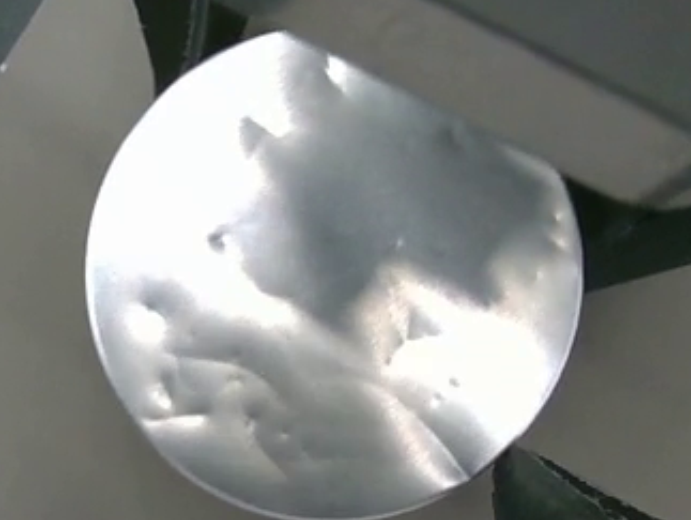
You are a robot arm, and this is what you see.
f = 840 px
How far back from the lens is the surface at (309, 463), in cm? Roughly is fine. Spell it out. Fourteen centimetres.
How far back from the lens is the surface at (689, 484), in cm? Roughly is fine. Spell it out. Twenty-one centimetres.
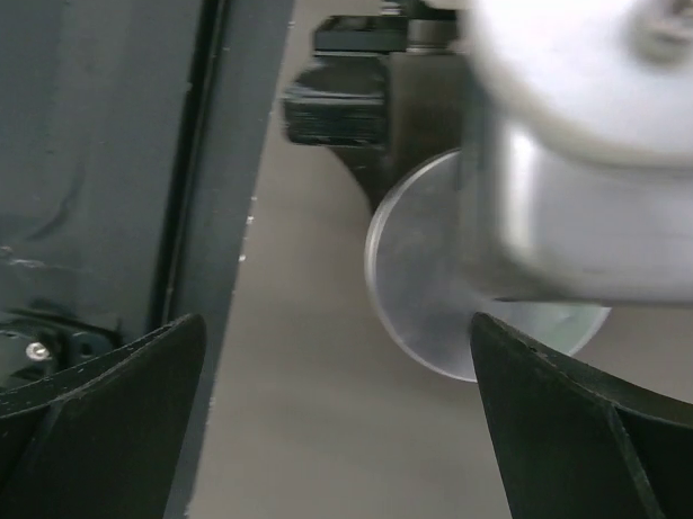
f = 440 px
How far back from the lens is the surface at (538, 430), in cm? Roughly is fine. Spell it out. Ten centimetres.
How far back from the lens is the surface at (169, 125), in cm? Roughly is fine. Spell it out. Twenty-one centimetres.
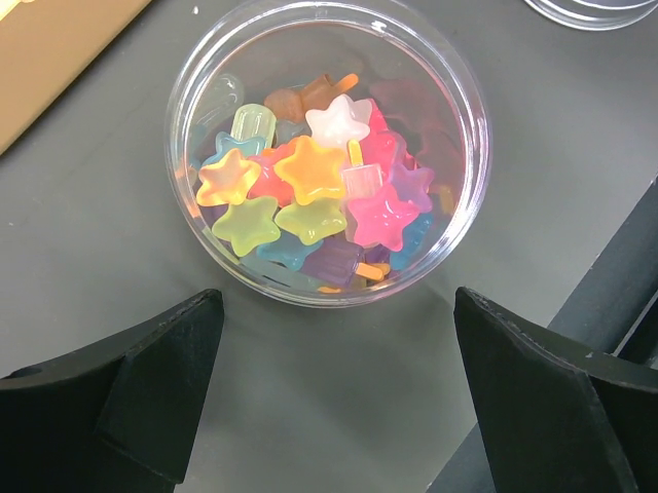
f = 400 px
How far back from the lens is the surface at (572, 261), in cm? Roughly is fine. Spell it out. Sixteen centimetres.
How far back from the lens is the surface at (544, 226), in cm? Roughly is fine. Spell it out. Seventeen centimetres.
